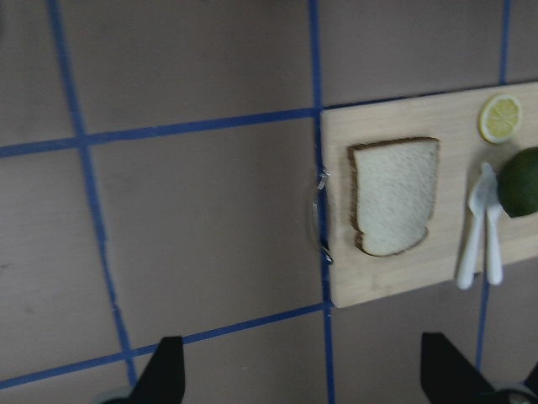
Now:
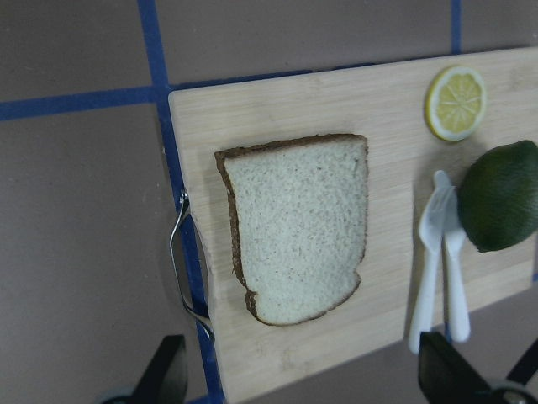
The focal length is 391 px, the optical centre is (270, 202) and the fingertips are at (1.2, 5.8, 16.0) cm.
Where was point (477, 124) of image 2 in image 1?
[514, 132]
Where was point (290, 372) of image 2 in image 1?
[376, 291]
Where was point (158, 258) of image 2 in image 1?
[304, 211]
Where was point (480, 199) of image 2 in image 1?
[513, 182]
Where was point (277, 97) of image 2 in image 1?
[385, 114]
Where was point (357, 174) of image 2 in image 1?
[431, 163]
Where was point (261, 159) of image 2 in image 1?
[374, 151]
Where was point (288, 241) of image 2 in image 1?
[385, 203]
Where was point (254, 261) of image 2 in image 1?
[364, 213]
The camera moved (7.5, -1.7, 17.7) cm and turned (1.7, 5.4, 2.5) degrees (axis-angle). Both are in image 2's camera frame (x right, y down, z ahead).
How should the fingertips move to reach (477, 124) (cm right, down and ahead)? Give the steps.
Match in image 1: (514, 132)
Lens distortion: small
Without the rotation = (514, 132) rotated by (-1.7, -5.4, -2.5) degrees = (462, 138)
Parallax in x = 462 - 477 = -15 px
Pixels from centre = 462 - 270 = 192 px
Depth = (focal length * move right - pixels from centre * move ahead) / parallax = (391 * 7.5 - 192 * 17.7) / (-15) = (2932.5 - 3398.4) / (-15) = -465.9 / (-15) = 31.1 cm
Right of the camera = (x - centre x) * depth / focal length = (477 - 270) * 31.1 / 391 = 16.5 cm
Down from the camera = (y - centre y) * depth / focal length = (124 - 202) * 31.1 / 391 = -6.2 cm
From the fingertips = (right, down, depth) - fingertips = (16.5, -6.2, 31.1) - (1.2, 5.8, 16.0) = (15.3, -12.0, 15.1) cm
Would the fingertips close on that exact spot? no
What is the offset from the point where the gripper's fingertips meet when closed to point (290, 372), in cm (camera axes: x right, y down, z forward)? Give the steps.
Match in image 1: (376, 291)
Lens distortion: small
Without the rotation = (376, 291) rotated by (-1.7, -5.4, -2.5) degrees = (342, 297)
Parallax in y = 297 - 372 = -75 px
Pixels from centre = 297 - 202 = 95 px
Depth = (focal length * move down - pixels from centre * move ahead) / parallax = (391 * (-1.7) - 95 * 17.7) / (-75) = (-664.7 - 1681.5) / (-75) = -2346.2 / (-75) = 31.3 cm
Right of the camera = (x - centre x) * depth / focal length = (290 - 270) * 31.3 / 391 = 1.6 cm
Down from the camera = (y - centre y) * depth / focal length = (372 - 202) * 31.3 / 391 = 13.6 cm
From the fingertips = (right, down, depth) - fingertips = (1.6, 13.6, 31.3) - (1.2, 5.8, 16.0) = (0.4, 7.8, 15.3) cm
Would the fingertips close on that exact spot? no
